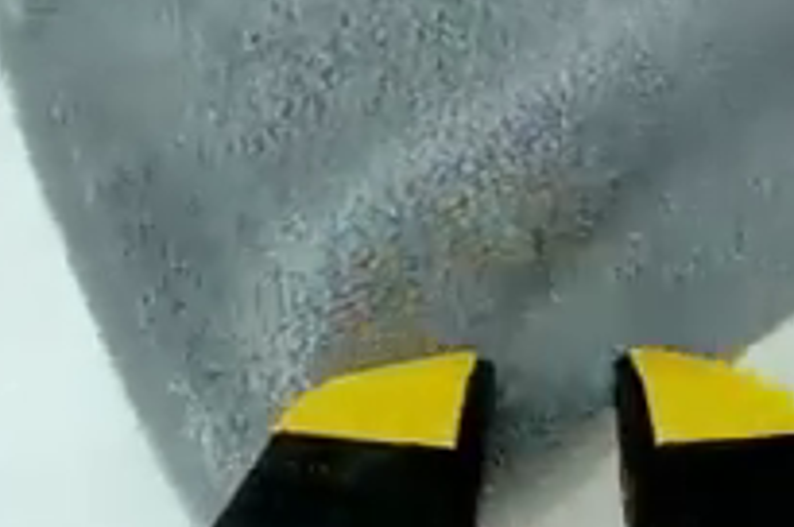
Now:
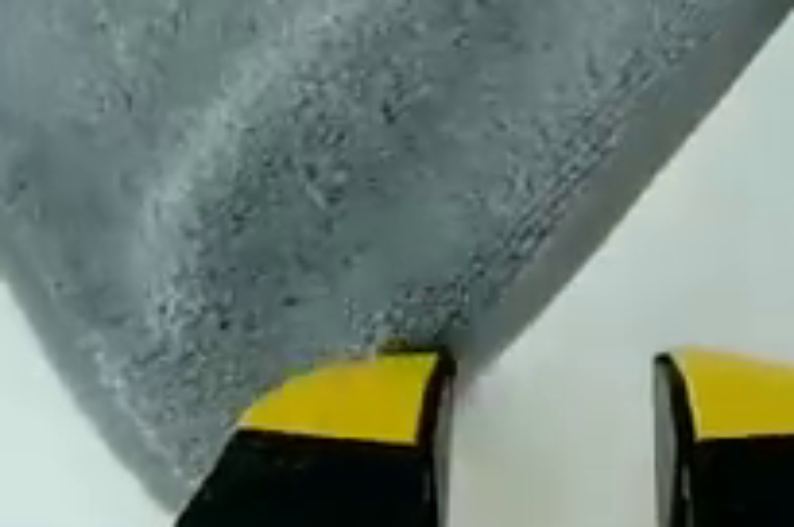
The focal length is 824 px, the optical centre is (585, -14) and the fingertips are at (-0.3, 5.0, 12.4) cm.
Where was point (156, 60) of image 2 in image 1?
[300, 112]
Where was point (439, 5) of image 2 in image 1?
[607, 140]
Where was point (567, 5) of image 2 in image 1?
[725, 168]
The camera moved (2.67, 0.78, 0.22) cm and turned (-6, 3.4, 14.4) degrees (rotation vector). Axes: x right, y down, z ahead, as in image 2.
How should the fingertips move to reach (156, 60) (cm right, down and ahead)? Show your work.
Same point in image 1: (300, 112)
Lens distortion: too large to triangulate
Depth by eye: about 14.4 cm
Right of the camera: about -8.3 cm
Down from the camera: about 1.4 cm
From the fingertips = (right, down, depth) - fingertips = (-8.3, 1.4, 14.4) - (-0.3, 5.0, 12.4) = (-8.0, -3.6, 2.0) cm
Would closing now pinch that exact spot? no
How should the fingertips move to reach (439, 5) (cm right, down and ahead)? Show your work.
Same point in image 1: (607, 140)
Lens distortion: small
Corrected for the turn = (607, 140) rotated by (6, -3.4, -14.4) degrees = (585, 49)
Disparity in x = 585 - 439 = 146 px
Pixels from centre = 585 - 585 = 0 px
Depth = (focal length * move right - pixels from centre * move ahead) / disparity = (824 * 2.67 - 0 * 0.22) / 146 = (2200.08 - 0) / 146 = 2200.08 / 146 = 15.1 cm
Right of the camera = (x - centre x) * depth / focal length = (439 - 585) * 15.1 / 824 = -2.7 cm
Down from the camera = (y - centre y) * depth / focal length = (5 - (-14)) * 15.1 / 824 = 0.3 cm
From the fingertips = (right, down, depth) - fingertips = (-2.7, 0.3, 15.1) - (-0.3, 5.0, 12.4) = (-2.4, -4.7, 2.7) cm
Would closing now pinch that exact spot? no
